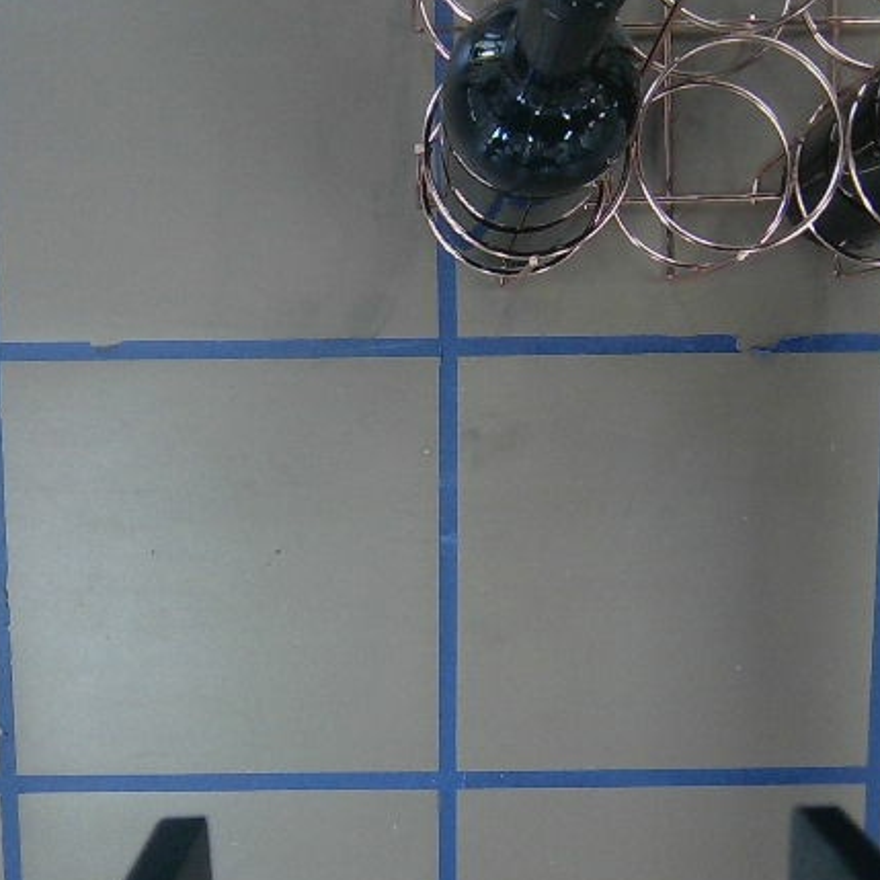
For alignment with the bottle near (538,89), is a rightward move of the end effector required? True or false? True
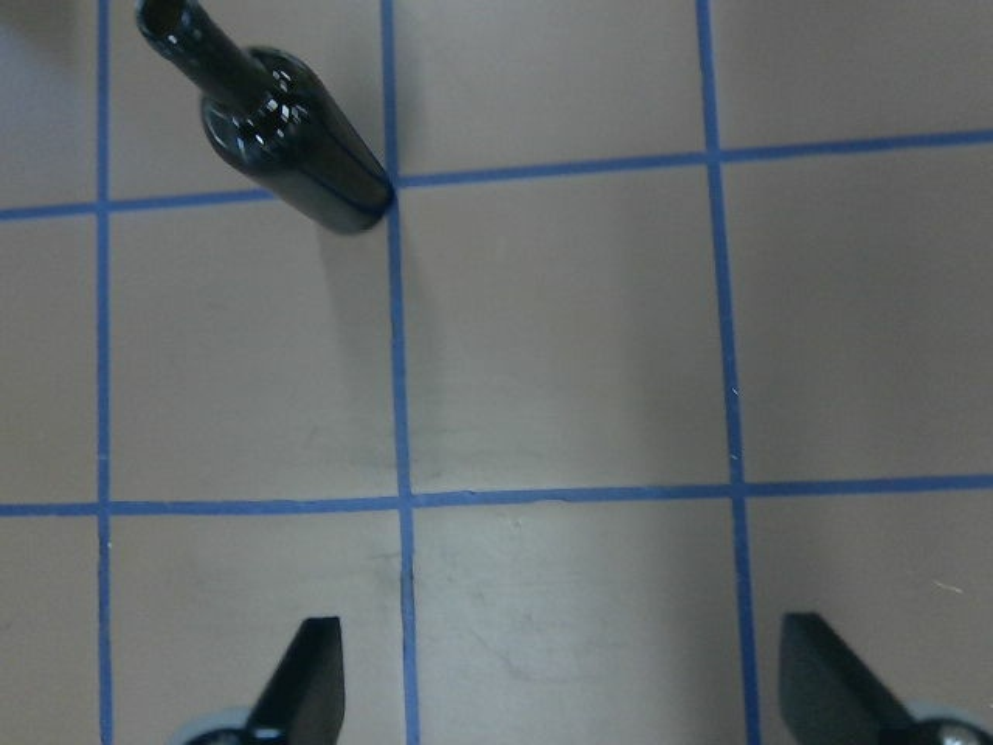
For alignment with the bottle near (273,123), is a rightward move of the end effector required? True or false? False
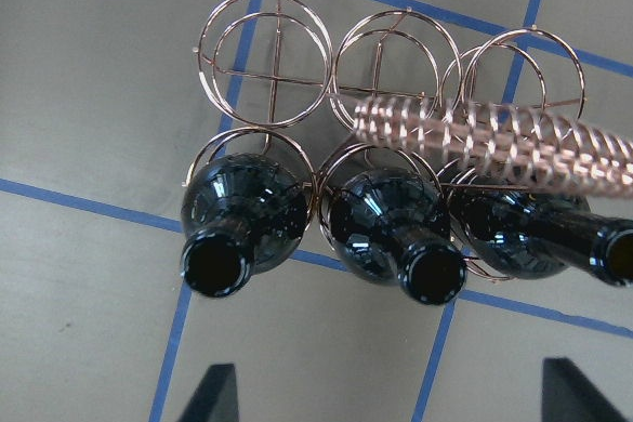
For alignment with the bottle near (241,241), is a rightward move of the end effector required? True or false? False
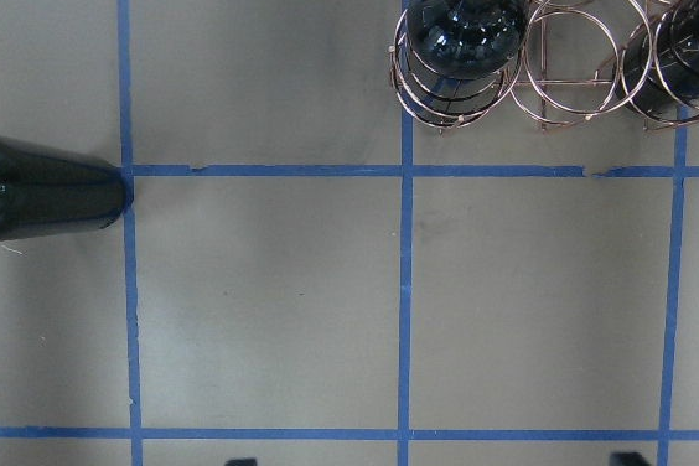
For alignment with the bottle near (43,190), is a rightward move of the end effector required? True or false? False
